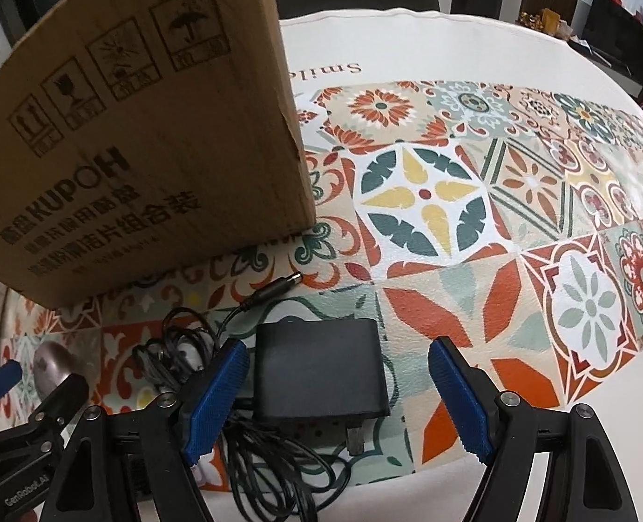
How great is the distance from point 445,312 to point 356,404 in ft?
0.222

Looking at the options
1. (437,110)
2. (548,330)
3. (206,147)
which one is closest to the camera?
(206,147)

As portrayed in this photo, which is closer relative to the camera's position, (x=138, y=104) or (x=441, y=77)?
(x=138, y=104)

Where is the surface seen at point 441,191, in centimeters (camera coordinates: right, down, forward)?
(7.4, -4.3, 16.4)

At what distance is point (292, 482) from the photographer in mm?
99

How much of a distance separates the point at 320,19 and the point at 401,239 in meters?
0.421

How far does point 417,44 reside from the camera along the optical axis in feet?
0.883

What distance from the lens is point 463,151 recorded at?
17.8 cm

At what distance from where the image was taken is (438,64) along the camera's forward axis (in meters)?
0.241

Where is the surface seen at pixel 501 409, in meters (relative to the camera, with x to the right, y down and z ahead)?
(0.051, 0.043, 0.062)

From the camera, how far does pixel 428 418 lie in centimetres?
11.2

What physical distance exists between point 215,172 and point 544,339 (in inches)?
7.03

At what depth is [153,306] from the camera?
153mm

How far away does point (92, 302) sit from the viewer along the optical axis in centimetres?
16.0

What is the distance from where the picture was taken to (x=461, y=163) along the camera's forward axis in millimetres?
173

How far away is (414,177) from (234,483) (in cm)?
20.1

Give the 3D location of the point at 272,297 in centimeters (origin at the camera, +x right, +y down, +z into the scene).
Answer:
(-2.5, 1.9, 14.5)

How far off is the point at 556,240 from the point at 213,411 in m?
0.206

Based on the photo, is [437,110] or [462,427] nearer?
[462,427]

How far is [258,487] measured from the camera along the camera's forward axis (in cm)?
10.3

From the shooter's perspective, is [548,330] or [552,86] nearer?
[548,330]

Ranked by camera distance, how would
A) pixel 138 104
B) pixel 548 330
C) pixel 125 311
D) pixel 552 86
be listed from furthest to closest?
1. pixel 552 86
2. pixel 125 311
3. pixel 548 330
4. pixel 138 104

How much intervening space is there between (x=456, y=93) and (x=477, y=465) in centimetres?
28.6
